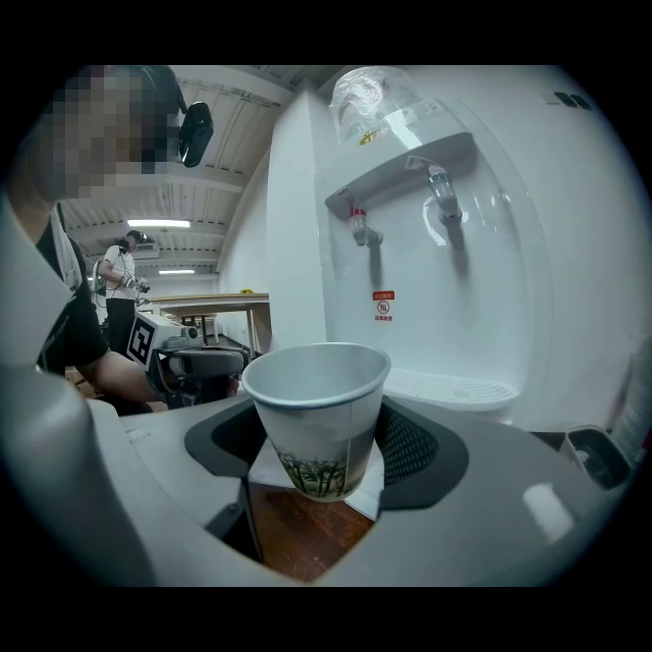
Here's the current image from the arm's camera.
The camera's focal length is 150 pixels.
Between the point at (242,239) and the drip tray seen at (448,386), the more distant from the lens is the point at (242,239).
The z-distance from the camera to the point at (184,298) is 865mm.
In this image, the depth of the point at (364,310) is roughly 253mm.
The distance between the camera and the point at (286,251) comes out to 715mm.
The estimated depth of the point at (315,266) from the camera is 570mm.
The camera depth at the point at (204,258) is 3866mm.
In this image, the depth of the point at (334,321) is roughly 271mm.
